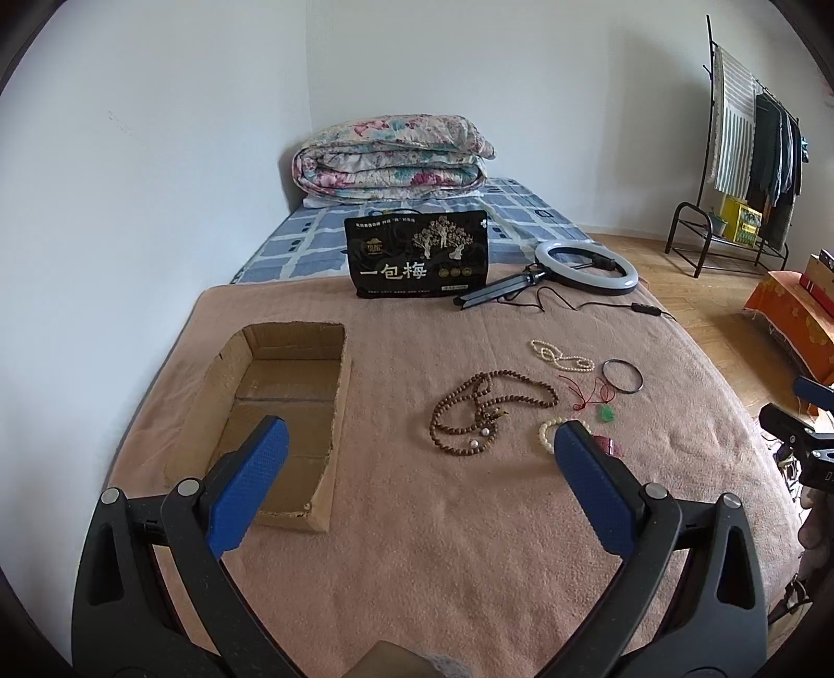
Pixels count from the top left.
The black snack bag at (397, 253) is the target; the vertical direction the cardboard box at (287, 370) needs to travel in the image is up.
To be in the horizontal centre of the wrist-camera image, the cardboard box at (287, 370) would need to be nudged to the right.
